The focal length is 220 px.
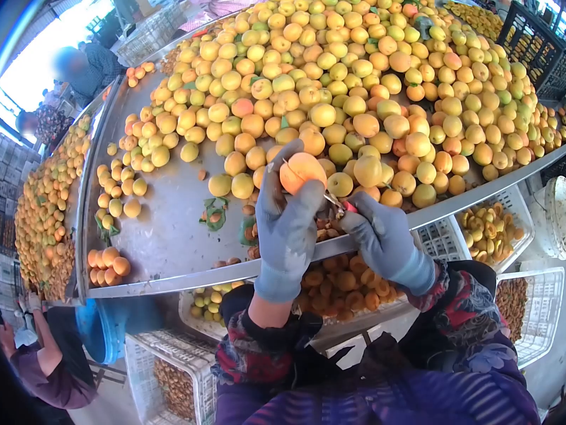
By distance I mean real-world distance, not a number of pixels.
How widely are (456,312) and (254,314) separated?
265 mm

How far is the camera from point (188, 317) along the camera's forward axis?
0.741m

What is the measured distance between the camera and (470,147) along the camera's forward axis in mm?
322

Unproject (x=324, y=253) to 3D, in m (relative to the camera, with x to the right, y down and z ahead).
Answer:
(0.070, 0.070, 0.363)

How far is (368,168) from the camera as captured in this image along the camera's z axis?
0.307m

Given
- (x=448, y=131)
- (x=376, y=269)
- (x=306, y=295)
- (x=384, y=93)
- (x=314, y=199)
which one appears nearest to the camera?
(x=314, y=199)

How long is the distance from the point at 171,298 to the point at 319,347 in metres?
0.709

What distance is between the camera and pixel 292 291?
229mm

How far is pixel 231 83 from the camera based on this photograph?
1.371ft

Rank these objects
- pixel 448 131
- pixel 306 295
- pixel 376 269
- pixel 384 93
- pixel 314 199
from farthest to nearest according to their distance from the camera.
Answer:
1. pixel 306 295
2. pixel 384 93
3. pixel 448 131
4. pixel 376 269
5. pixel 314 199

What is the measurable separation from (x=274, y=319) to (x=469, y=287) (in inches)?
10.36

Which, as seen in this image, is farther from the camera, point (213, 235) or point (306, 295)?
point (306, 295)

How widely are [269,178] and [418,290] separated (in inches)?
8.51

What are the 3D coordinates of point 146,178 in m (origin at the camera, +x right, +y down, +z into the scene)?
(-0.384, -0.090, 0.518)

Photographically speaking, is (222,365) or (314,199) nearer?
(314,199)

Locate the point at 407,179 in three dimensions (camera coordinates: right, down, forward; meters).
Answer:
(0.212, -0.055, 0.325)

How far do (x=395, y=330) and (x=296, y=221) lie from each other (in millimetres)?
714

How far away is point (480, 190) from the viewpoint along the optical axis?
26.4cm

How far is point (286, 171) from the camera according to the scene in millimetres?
204

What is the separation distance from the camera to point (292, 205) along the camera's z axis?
0.195 meters

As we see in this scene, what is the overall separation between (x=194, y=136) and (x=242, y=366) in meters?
0.477

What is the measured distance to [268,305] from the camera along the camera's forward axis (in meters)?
0.236
